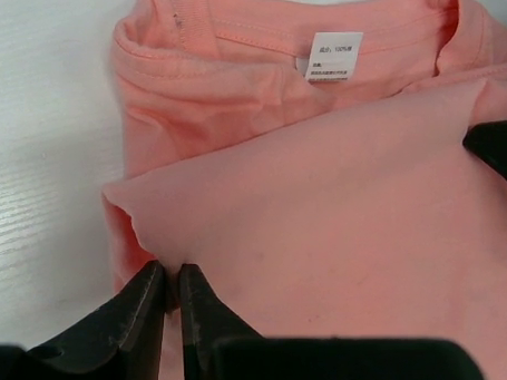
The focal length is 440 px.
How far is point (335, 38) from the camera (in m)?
0.20
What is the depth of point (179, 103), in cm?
18.5
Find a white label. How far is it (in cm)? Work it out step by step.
Position in the image: (333, 52)
Edge pixels: (334, 32), (334, 80)
Size in pixels = 80 - 32 = 48 px
Real size ~ 2.3 cm
Distance = focal length * real size / size in pixels = 440 * 2.3 / 48 = 21.1 cm
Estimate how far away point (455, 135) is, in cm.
22.3
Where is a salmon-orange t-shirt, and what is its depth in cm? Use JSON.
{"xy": [331, 205], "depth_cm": 20.7}
